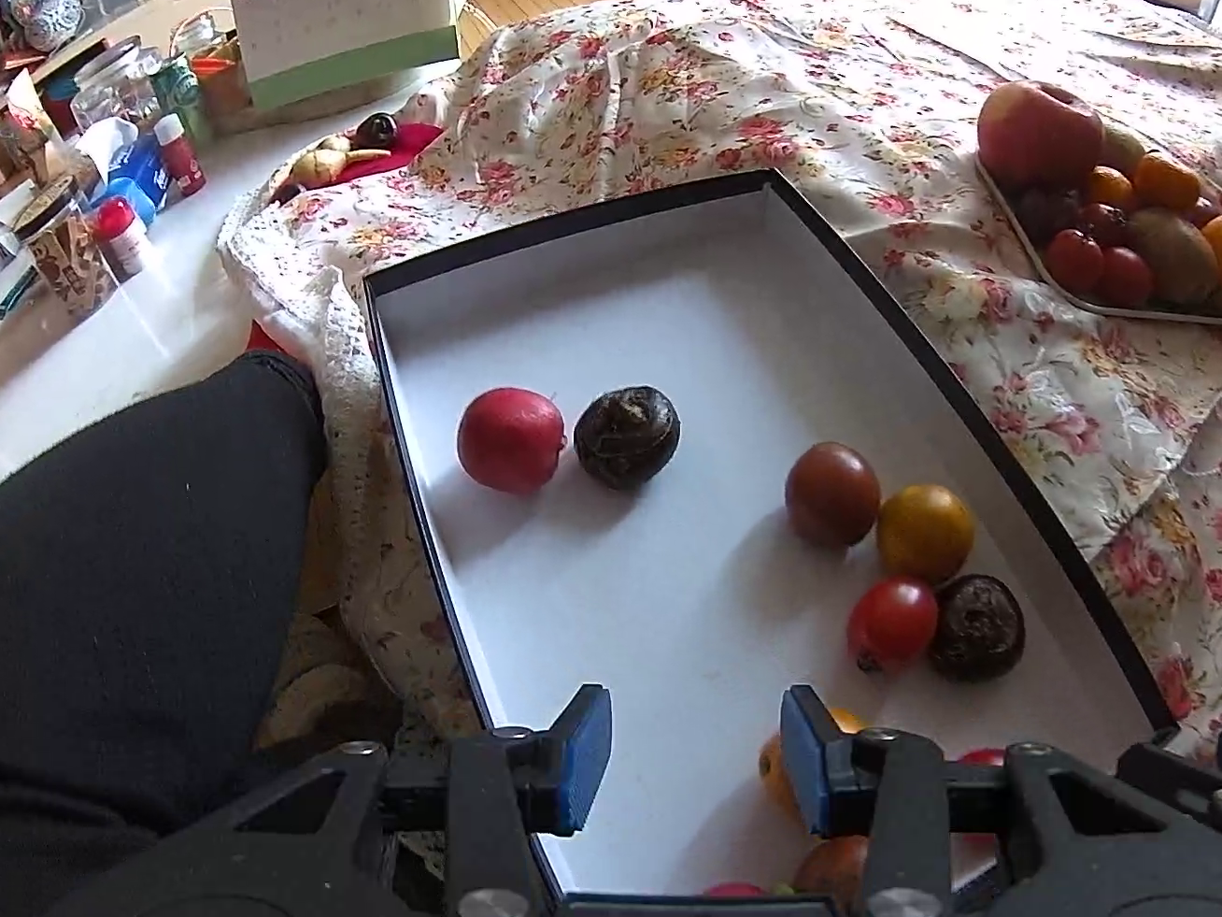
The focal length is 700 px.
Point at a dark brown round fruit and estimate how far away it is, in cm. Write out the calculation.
Location: (832, 493)
Edges: (832, 442), (832, 547)
Apparent span = 547 - 442 = 105 px
Real span: about 3.9 cm
Distance from the camera = focal length * real span / apparent span = 700 * 3.9 / 105 = 26.0 cm
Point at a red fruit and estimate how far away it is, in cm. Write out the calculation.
Location: (510, 434)
Edges: (460, 420), (558, 457)
Apparent span = sqrt((558 - 460)^2 + (457 - 420)^2) = 105 px
Real span: about 4.0 cm
Distance from the camera = focal length * real span / apparent span = 700 * 4.0 / 105 = 26.7 cm
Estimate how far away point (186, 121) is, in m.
0.552
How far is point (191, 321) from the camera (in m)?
0.443
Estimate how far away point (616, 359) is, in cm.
30.6
